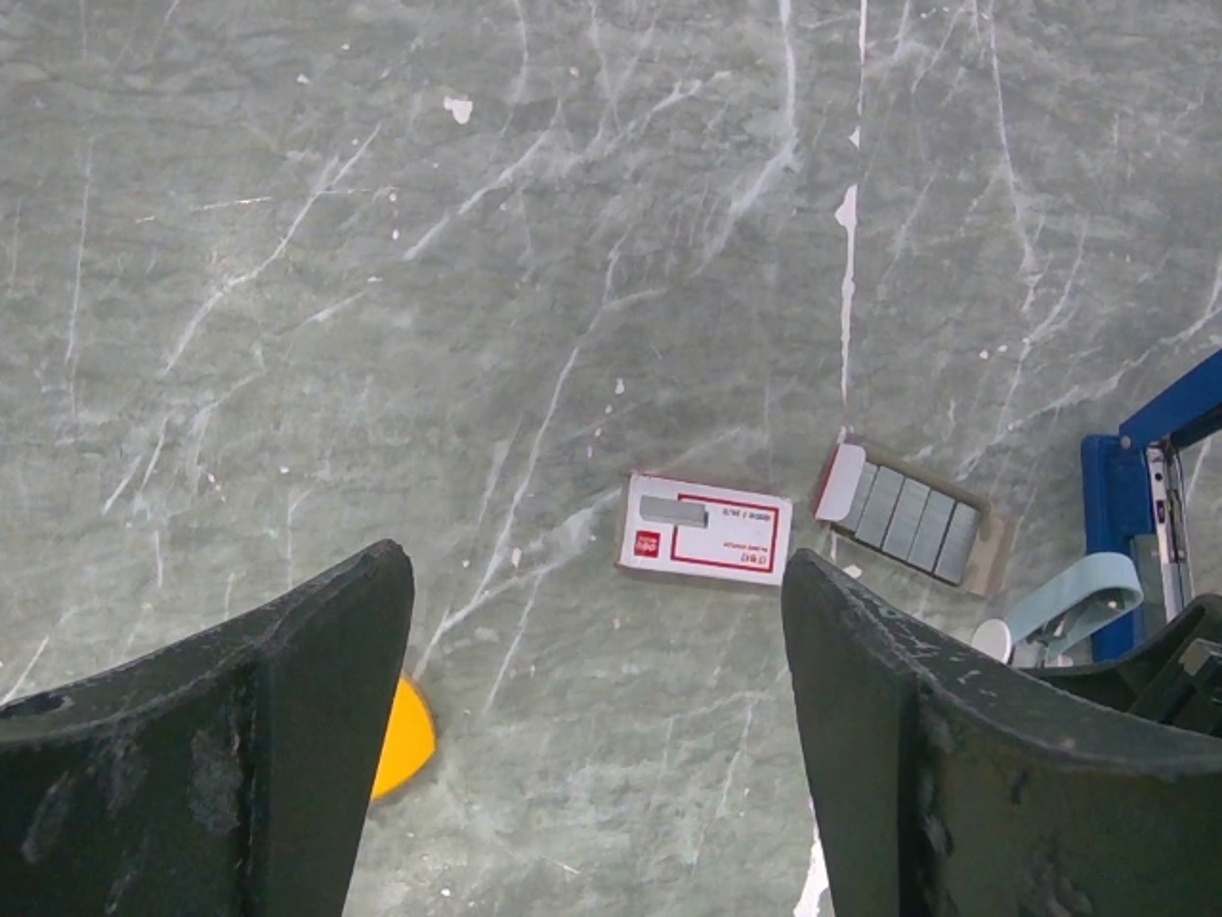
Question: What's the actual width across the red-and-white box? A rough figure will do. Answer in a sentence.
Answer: A grasp on the red-and-white box requires a jaw opening of about 4 cm.

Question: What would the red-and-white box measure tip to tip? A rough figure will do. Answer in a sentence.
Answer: From one end to the other, the red-and-white box is roughly 7 cm.

